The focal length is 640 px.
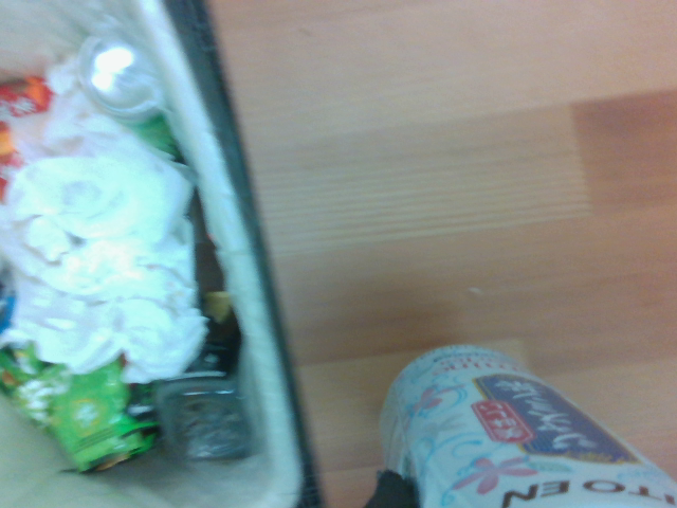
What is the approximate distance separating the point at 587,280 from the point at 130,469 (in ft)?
1.05

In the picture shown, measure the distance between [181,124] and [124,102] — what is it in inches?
2.21

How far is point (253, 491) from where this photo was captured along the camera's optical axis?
35.2 cm

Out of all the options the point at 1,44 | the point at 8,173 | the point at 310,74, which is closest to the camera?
the point at 310,74

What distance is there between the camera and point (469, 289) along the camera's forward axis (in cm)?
26.2

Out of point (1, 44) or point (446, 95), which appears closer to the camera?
point (446, 95)

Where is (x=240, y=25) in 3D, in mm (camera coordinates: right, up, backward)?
(-39, 91, -255)

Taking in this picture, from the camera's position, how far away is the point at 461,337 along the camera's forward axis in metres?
0.26

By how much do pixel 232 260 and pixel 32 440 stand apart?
0.23 m

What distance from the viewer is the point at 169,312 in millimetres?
419

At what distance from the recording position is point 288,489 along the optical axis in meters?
0.34

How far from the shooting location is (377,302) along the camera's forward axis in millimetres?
261

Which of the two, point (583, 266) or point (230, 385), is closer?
point (583, 266)

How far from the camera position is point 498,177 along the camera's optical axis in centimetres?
26.1

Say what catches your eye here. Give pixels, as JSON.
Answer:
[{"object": "can", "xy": [518, 434]}]

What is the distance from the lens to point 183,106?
0.34 metres

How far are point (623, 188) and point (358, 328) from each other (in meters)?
0.12

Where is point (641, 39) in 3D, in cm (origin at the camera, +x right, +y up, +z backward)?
(12.1, 8.6, -25.9)
